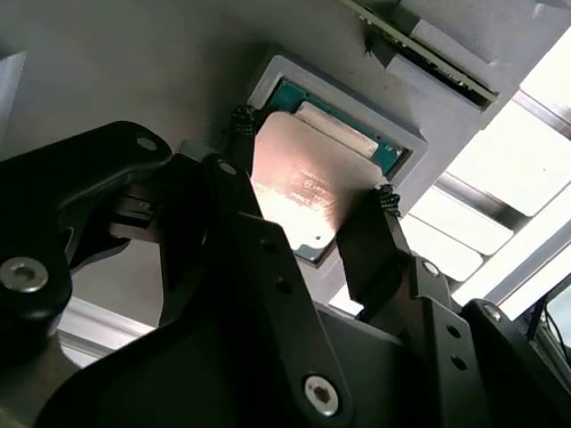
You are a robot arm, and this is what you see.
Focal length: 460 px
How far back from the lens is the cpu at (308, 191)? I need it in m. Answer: 0.147 metres.
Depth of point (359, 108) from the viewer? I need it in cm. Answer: It's roughly 13.9 centimetres from the lens.
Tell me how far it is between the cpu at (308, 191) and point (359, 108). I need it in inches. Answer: About 1.2 inches.
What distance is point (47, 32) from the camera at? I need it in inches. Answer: About 5.3 inches.
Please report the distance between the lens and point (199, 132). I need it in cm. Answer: Its depth is about 15.4 centimetres.
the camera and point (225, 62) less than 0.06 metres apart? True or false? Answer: false
